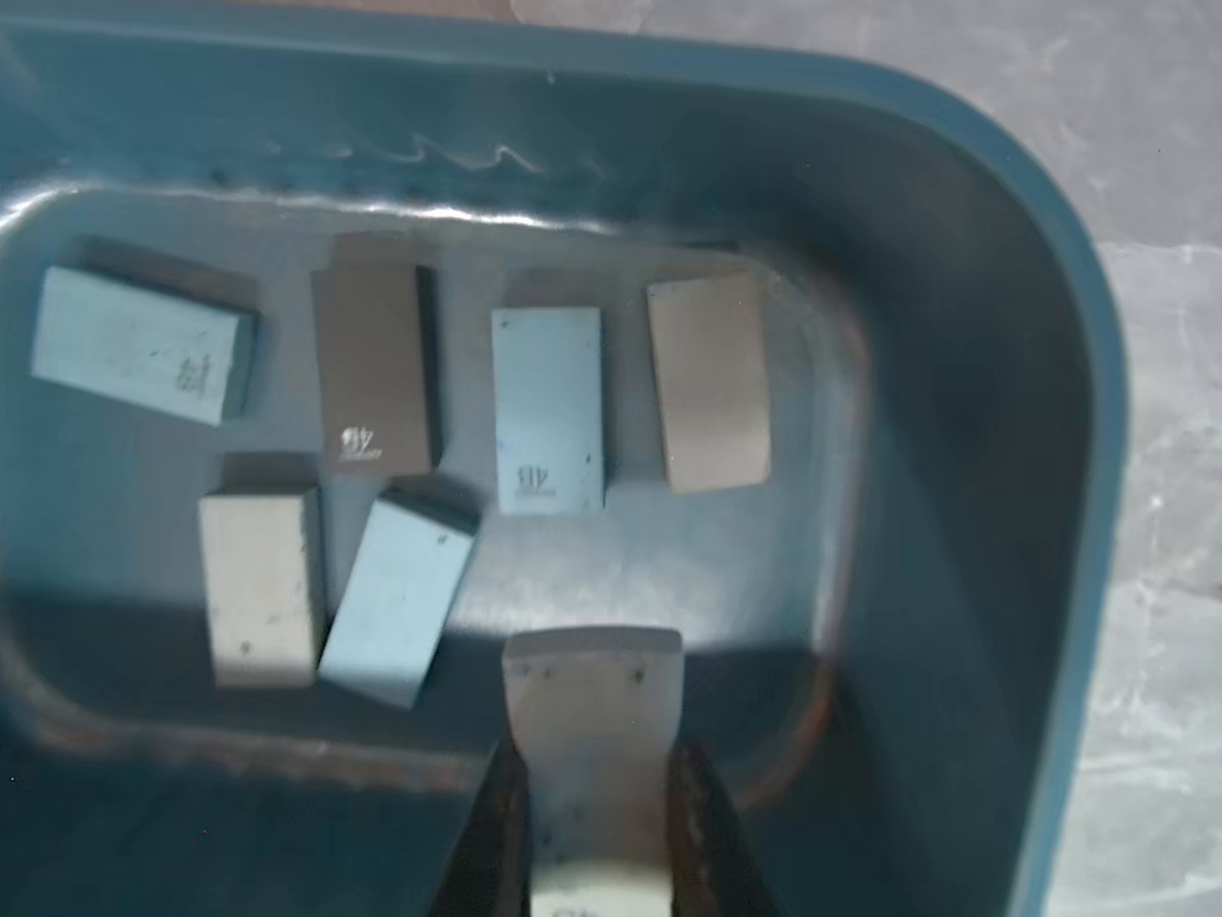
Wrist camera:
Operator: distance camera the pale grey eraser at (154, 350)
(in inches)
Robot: 5.8 in, roughly.
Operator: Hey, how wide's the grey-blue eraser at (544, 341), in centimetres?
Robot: It measures about 2.4 cm.
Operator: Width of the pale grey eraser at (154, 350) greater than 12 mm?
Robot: yes
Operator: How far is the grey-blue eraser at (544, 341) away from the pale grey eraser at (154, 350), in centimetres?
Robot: About 8.8 cm apart.
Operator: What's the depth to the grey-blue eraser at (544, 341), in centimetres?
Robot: I'd say 14.5 cm.
